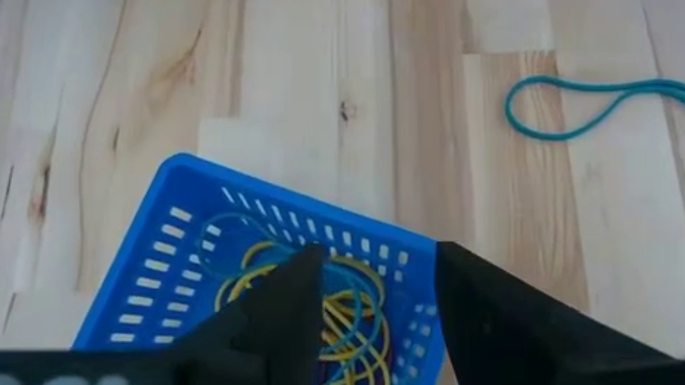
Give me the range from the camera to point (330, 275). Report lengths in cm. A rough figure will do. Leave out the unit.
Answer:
20
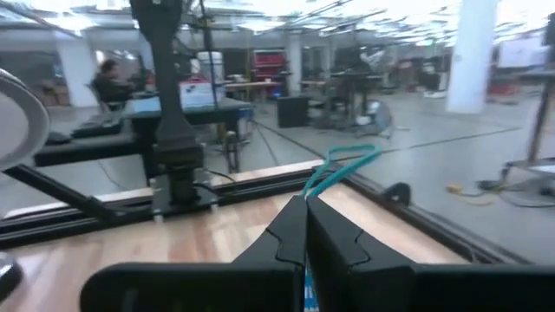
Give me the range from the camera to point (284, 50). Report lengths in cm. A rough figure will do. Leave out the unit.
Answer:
468
